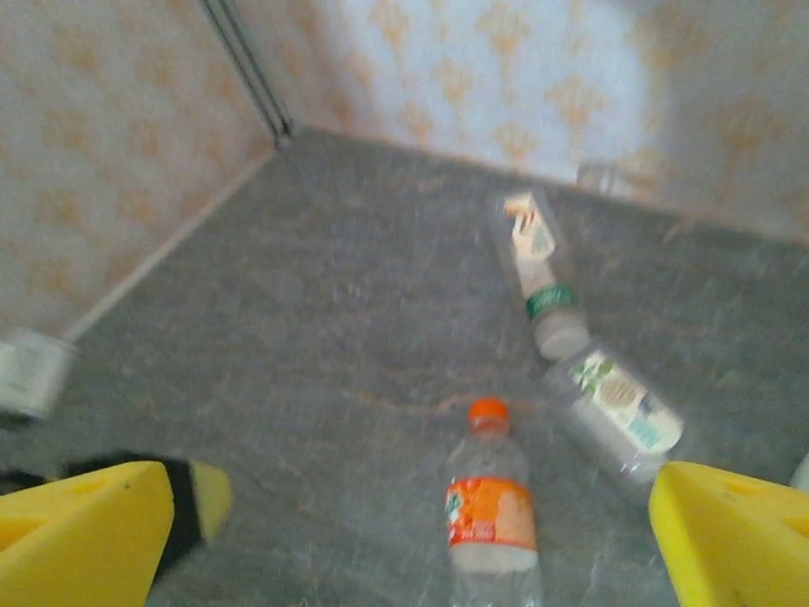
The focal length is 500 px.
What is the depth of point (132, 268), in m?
0.722
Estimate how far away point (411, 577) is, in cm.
34.6
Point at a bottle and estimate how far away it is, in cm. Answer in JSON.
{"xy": [489, 511], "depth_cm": 30.7}
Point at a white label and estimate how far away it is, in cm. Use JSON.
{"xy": [645, 420], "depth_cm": 31.1}
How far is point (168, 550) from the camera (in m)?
0.209
